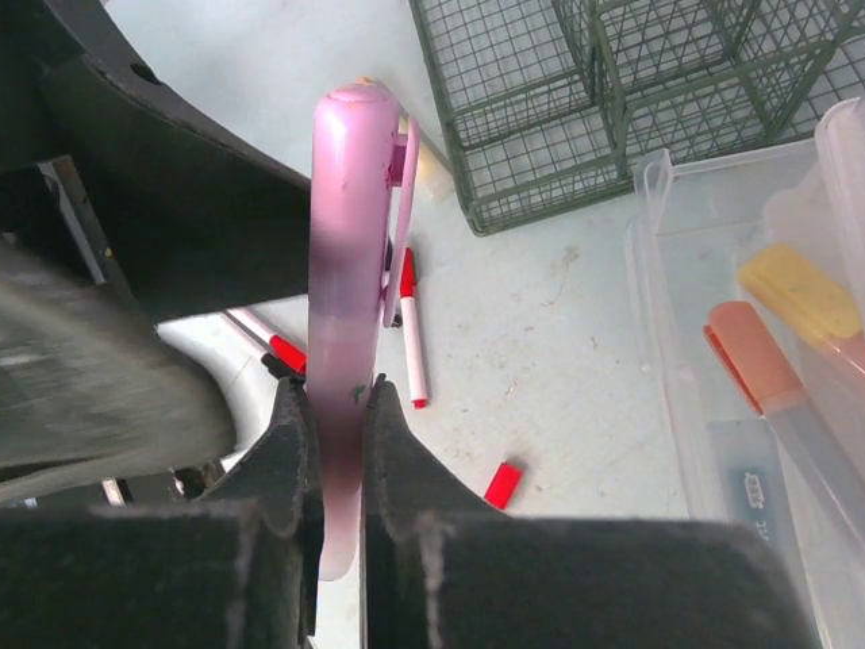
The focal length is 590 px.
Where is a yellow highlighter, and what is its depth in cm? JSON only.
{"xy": [780, 277], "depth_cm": 23.0}
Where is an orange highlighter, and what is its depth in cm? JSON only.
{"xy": [744, 345], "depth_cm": 22.9}
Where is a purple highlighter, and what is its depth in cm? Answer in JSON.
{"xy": [362, 154], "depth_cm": 9.7}
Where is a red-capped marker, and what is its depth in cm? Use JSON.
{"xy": [418, 384], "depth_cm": 36.3}
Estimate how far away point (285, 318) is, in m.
0.416
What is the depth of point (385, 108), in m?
0.096
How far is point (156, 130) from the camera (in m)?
0.136
